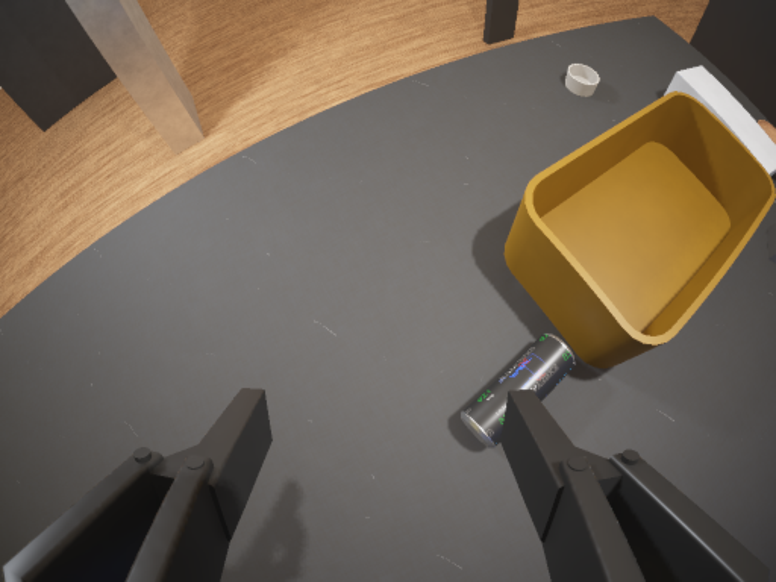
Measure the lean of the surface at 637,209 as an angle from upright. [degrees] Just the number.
90
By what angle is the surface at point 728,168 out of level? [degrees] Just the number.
90
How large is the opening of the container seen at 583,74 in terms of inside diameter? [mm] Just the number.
54
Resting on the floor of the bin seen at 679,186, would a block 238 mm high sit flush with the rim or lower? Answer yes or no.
No.
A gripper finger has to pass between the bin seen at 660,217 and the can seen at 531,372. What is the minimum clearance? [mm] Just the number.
22
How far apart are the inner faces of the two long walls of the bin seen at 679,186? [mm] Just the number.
203
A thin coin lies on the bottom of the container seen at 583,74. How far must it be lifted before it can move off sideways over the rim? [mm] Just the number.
26
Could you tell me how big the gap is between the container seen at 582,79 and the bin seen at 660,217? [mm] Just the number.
124
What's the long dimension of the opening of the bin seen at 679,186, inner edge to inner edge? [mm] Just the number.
382
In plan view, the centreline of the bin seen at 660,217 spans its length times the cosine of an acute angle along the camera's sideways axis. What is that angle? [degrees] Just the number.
34
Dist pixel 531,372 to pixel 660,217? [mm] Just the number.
332
